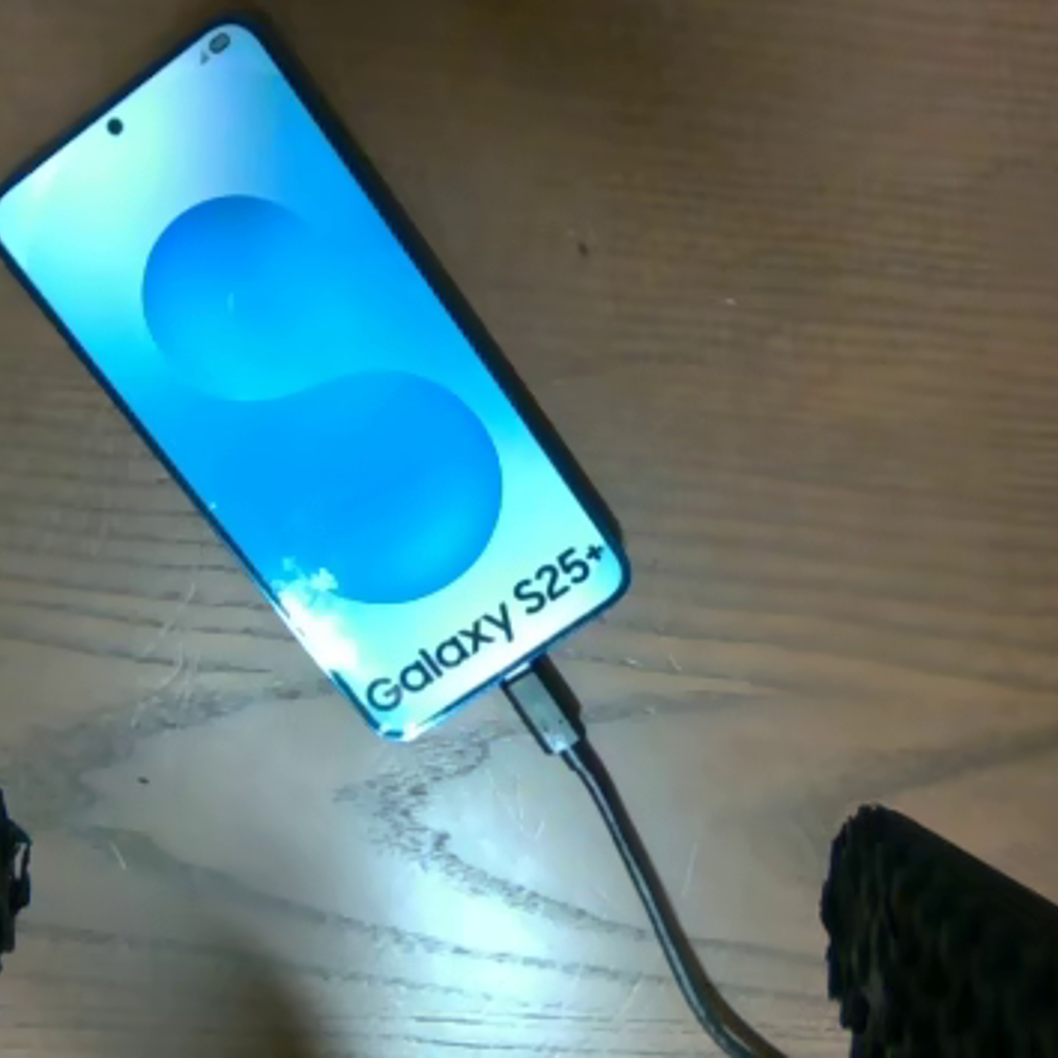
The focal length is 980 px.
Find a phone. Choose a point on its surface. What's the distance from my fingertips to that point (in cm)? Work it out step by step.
Where the fingertips would meet: pixel (413, 864), depth: about 9.5 cm
Phone: pixel (207, 240), depth: about 21.2 cm
Forward = object depth - fingertip depth = 21.2 - 9.5 = 11.7 cm
Right of the fingertips: about -4.6 cm
Down from the fingertips: about -9.5 cm
Total distance = sqrt(forward^2 + right^2 + down^2) = sqrt(11.7^2 + (-4.6)^2 + (-9.5)^2) = 15.8 cm
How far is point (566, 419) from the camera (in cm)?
23.3
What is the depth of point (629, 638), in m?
0.25
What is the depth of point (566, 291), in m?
0.23
